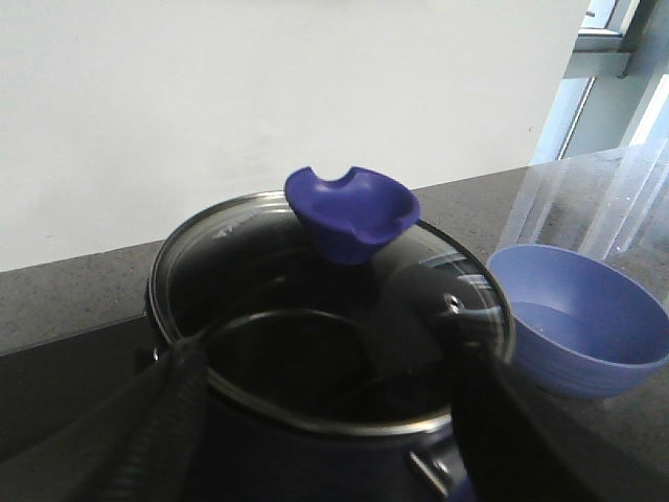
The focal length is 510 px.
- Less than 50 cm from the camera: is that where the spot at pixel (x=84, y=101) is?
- Yes.
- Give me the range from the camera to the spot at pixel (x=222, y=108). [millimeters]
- 464 mm.
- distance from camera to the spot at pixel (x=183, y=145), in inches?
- 18.1 in.
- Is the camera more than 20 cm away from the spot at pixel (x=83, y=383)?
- Yes.
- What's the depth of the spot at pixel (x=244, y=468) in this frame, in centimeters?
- 20.3 cm.
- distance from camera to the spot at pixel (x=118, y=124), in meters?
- 0.419 m.
